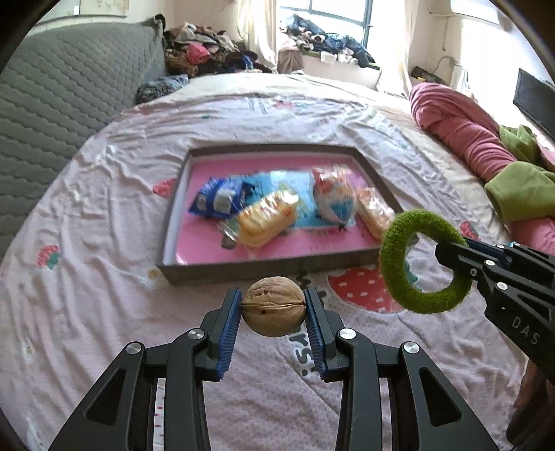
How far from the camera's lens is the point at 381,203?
26.1 cm

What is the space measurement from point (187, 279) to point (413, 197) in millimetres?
383

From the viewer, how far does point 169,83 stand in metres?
0.791

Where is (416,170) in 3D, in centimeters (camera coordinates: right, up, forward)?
(32.1, 15.2, 39.1)

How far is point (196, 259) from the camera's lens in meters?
0.227

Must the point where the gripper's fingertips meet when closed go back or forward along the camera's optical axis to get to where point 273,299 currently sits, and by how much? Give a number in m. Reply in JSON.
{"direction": "back", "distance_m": 0.029}

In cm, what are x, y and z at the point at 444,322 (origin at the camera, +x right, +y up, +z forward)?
(19.9, -9.9, 17.7)

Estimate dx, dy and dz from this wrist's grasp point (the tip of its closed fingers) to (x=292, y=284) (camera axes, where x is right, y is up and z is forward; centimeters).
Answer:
(1.0, 1.1, -2.0)

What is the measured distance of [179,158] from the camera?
0.350 meters

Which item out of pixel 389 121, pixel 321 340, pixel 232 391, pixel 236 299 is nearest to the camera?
pixel 321 340

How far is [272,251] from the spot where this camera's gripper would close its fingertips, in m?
0.110

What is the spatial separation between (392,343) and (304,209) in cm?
19.8

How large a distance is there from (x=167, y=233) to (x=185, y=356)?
0.189m

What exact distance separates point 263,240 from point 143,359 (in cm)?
18.3

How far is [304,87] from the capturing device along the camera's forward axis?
0.879 meters

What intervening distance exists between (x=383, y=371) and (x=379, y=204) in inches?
9.42

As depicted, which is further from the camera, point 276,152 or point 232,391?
point 276,152

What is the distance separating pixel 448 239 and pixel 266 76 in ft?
4.649

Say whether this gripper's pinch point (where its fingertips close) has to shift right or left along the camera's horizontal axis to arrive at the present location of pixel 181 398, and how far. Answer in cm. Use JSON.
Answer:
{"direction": "left", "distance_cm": 2.7}

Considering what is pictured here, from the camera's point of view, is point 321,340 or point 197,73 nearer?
point 321,340

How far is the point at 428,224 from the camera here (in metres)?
0.120

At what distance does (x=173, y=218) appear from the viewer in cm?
24.3

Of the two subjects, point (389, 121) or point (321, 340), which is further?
point (389, 121)

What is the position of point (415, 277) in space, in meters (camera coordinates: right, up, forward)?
(0.178, -0.050, 0.223)

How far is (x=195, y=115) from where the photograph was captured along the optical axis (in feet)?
1.599

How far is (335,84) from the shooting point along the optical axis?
1.039 meters

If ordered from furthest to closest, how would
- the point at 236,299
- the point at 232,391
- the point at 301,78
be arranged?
1. the point at 301,78
2. the point at 232,391
3. the point at 236,299
